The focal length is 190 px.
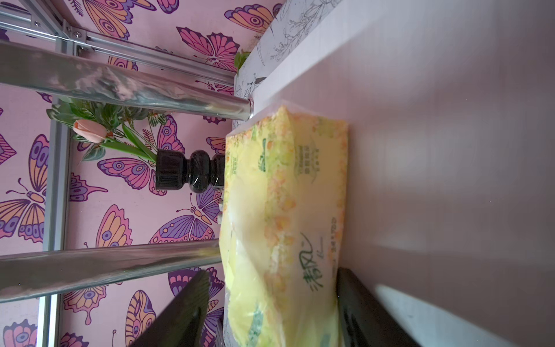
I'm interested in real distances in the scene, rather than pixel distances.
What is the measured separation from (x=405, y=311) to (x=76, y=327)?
2.434ft

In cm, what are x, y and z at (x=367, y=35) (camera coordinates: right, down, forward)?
(4.7, -6.2, 9.6)

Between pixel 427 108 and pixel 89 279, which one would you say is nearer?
pixel 427 108

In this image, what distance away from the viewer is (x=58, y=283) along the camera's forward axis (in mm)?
166

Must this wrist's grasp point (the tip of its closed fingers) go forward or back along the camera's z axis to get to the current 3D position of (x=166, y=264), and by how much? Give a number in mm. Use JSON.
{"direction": "forward", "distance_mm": 108}

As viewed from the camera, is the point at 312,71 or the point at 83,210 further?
the point at 83,210

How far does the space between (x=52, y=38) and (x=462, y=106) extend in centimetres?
73.1

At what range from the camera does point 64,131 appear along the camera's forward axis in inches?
17.68

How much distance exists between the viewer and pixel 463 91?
0.063 metres

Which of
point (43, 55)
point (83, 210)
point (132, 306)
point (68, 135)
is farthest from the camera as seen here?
point (132, 306)

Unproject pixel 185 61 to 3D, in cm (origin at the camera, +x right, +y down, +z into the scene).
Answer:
(-25.2, -29.2, 55.8)

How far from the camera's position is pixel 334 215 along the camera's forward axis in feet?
0.298

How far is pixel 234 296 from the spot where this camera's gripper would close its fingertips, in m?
0.025

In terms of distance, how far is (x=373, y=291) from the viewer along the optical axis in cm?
8.5

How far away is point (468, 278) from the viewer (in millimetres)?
59

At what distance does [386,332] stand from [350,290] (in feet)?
0.071

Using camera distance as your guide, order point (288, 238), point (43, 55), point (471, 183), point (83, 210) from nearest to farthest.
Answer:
point (471, 183) → point (288, 238) → point (43, 55) → point (83, 210)

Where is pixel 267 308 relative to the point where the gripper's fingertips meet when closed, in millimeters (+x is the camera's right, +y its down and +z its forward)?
(-3, 4, -13)

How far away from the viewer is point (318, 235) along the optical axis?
0.284ft

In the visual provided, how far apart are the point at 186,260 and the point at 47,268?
0.109 m

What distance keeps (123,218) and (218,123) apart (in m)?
0.360

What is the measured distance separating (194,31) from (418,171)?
53.9 centimetres

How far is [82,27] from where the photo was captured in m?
0.456

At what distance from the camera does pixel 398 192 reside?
78 mm

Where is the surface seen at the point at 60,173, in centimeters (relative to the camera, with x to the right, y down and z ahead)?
(-48.6, 0.7, 44.6)

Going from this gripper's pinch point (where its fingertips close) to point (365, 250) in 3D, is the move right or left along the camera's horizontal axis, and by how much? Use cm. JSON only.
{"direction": "right", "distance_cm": 4.2}

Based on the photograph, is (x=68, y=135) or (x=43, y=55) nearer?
(x=43, y=55)
